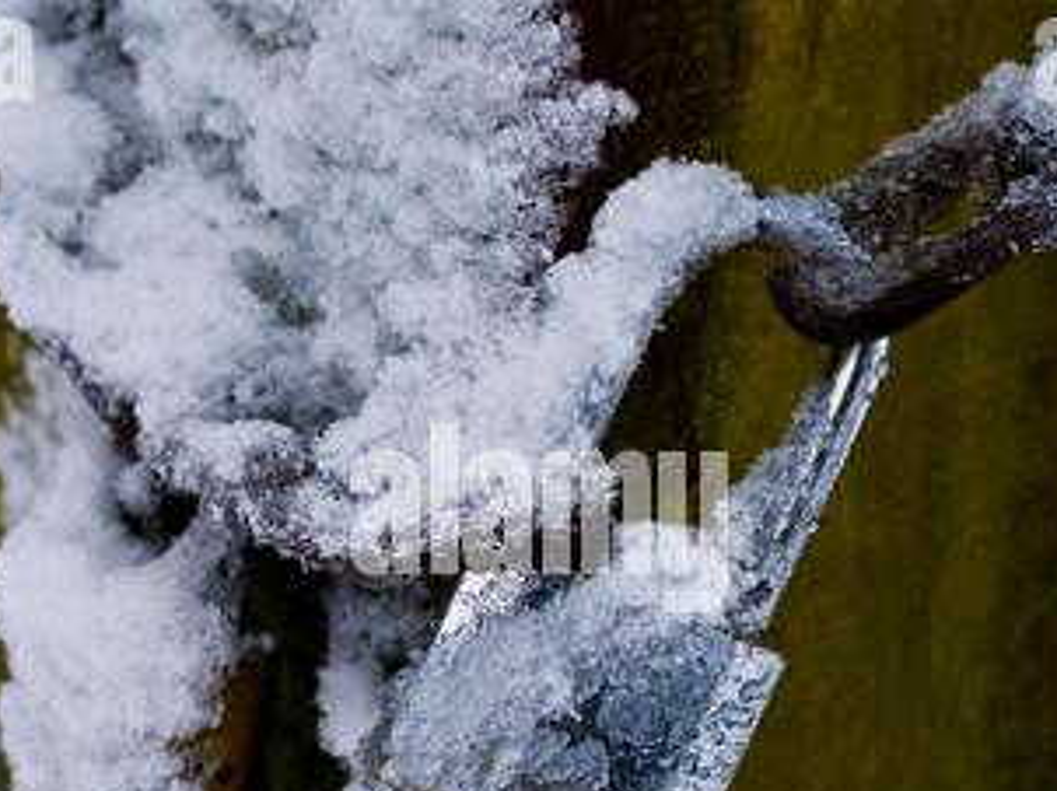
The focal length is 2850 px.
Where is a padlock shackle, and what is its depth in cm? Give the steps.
Location: (796, 484)
Edge pixels: (733, 624), (873, 341)
Apparent span = √((873 - 733)² + (624 - 341)²) = 316 px
True span ≈ 4.1 cm
Depth = focal length · true span / apparent span = 2850 · 4.1 / 316 = 37.0 cm
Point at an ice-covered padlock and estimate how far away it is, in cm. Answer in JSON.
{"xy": [617, 680], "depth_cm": 36.6}
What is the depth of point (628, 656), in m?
0.37
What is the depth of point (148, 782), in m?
0.40
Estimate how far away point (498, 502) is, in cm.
35.1
